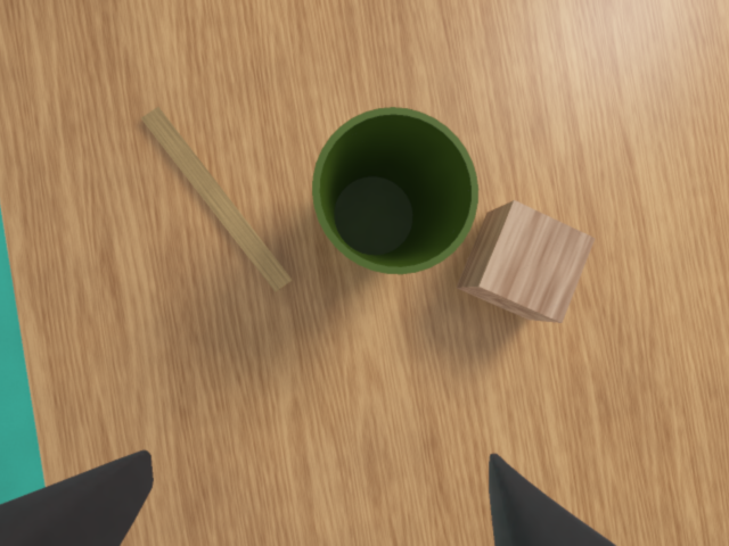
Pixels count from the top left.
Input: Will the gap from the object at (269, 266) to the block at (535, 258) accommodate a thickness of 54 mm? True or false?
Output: True
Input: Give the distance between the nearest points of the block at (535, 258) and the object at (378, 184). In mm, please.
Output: About 27 mm
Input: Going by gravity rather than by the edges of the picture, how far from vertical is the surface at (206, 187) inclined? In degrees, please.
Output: About 90°
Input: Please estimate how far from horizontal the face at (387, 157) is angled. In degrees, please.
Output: About 83°
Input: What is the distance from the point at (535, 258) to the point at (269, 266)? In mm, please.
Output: About 135 mm
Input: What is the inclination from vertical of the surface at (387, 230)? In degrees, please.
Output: About 90°
